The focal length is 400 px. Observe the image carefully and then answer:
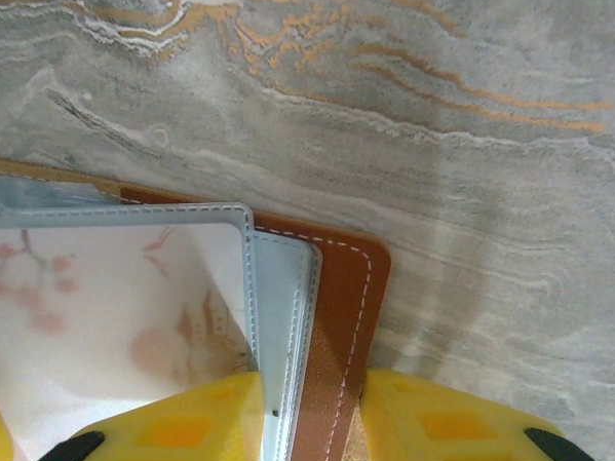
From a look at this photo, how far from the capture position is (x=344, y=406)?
0.302ft

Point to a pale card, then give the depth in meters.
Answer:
[104, 308], 0.089 meters

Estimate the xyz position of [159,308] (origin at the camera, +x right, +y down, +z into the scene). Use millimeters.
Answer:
(-32, 17, 88)

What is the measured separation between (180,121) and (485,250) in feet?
0.212

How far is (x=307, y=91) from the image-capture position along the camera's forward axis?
73mm

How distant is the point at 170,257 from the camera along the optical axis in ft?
0.275

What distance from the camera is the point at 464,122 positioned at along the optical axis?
0.228 ft

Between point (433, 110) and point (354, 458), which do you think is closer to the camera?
point (433, 110)

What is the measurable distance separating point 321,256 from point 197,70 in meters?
0.043

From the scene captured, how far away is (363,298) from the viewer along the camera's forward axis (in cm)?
8.3

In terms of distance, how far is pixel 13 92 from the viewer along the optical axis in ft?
0.279

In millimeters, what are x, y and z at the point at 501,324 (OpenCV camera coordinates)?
(40, 19, 81)

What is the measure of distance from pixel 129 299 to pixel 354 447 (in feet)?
0.212

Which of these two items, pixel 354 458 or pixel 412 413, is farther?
pixel 354 458

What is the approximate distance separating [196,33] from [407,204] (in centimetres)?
5.0

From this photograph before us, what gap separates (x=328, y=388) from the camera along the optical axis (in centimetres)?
9.1

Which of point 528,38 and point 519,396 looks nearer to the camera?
point 528,38

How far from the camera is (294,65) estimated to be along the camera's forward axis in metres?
0.072
